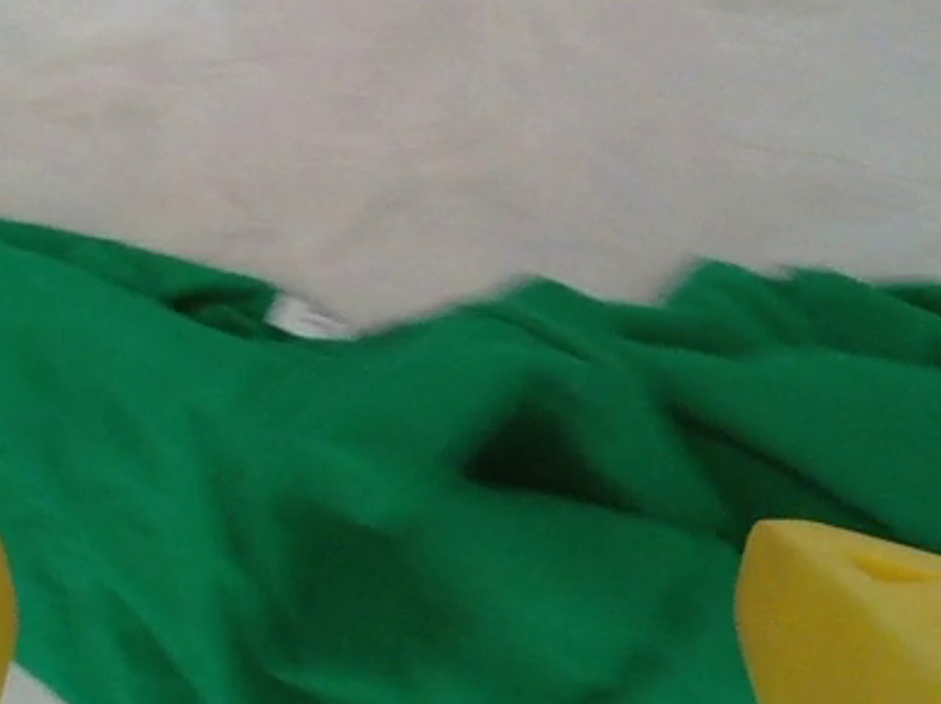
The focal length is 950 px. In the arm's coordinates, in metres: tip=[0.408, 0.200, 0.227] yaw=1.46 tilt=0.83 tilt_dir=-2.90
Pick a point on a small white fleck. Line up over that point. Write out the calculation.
Small white fleck: pixel (284, 320)
Going straight down, the gripper lands at: (565, 548)
Gap right in the picture: about -0.106 m
Gap up in the picture: about 0.073 m
Picture right, in the arm's axes = (cos(yaw), sin(yaw)) = (cos(1.46), sin(1.46)) = (0.111, 0.994)
Picture up, in the arm's axes = (-sin(yaw), cos(yaw)) = (-0.994, 0.111)
Move = gap right * picture right + gap up * picture up = -0.106 * (0.111, 0.994) + 0.073 * (-0.994, 0.111) = (-0.084, -0.097) m
New position = tip + move = (0.408, 0.200) + (-0.084, -0.097) = (0.324, 0.103) m
Distance to move = sqrt((-0.084)^2 + (-0.097)^2) = 0.128 m
Lined up before moving (within 0.02 m)? 0.128 >= 0.02, so no
